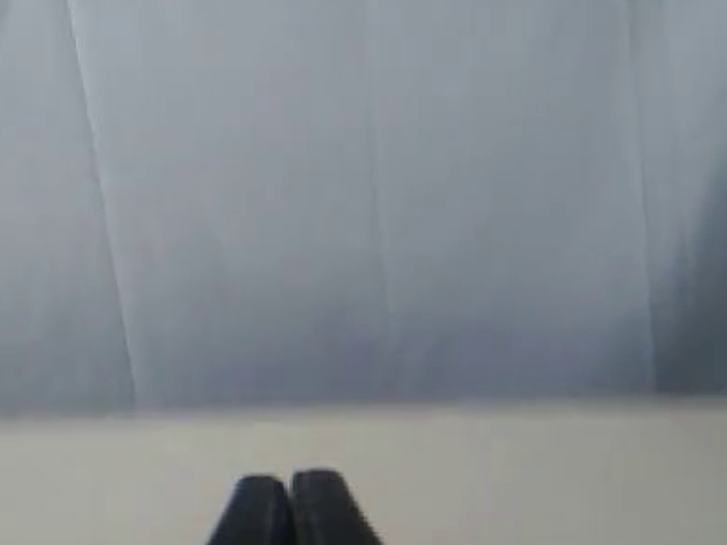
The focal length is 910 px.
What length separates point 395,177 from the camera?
2.493 feet

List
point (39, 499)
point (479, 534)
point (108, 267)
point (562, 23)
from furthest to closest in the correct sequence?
point (108, 267)
point (562, 23)
point (39, 499)
point (479, 534)

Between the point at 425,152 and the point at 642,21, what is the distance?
186 mm

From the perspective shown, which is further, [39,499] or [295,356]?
[295,356]

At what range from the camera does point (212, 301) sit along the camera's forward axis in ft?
2.627

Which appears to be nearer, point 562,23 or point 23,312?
point 562,23

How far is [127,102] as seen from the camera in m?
0.752

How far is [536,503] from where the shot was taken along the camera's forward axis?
1.900 ft

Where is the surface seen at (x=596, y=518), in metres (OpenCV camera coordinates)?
(0.138, 0.147, 0.562)

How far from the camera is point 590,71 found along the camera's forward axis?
0.733 m

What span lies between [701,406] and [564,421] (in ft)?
0.332

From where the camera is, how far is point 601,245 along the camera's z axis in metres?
0.772

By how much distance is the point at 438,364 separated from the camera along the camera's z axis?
80.6cm

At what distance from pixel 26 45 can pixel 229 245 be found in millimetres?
235

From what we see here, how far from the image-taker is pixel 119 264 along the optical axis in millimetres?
798

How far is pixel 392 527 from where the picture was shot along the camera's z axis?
1.832 ft

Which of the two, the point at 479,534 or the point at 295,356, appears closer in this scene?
the point at 479,534

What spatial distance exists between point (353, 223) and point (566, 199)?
0.173 meters

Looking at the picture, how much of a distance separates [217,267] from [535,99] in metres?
0.297

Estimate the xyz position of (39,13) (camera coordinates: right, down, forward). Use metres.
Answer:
(-0.264, -0.211, 0.734)

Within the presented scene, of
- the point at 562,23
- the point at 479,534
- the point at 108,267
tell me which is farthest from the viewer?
the point at 108,267

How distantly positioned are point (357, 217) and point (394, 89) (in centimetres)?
10.9

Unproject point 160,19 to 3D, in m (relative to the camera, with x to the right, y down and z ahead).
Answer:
(-0.163, -0.203, 0.730)
